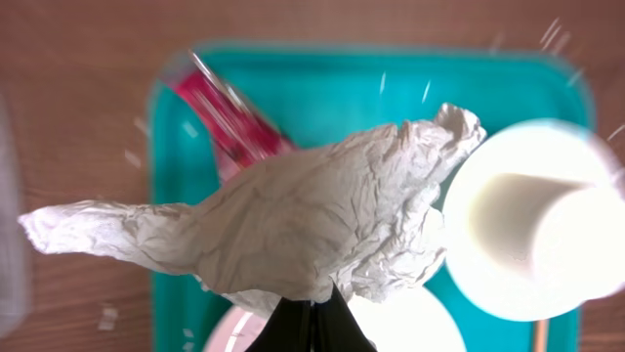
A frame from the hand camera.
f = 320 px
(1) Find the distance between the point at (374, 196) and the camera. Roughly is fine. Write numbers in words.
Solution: Ten centimetres.
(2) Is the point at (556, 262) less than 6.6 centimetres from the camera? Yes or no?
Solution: No.
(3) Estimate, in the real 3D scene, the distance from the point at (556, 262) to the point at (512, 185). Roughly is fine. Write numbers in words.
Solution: Four centimetres.
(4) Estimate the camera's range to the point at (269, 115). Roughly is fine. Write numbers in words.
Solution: Twenty-one centimetres.
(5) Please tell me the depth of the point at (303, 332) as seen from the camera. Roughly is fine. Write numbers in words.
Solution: Six centimetres.
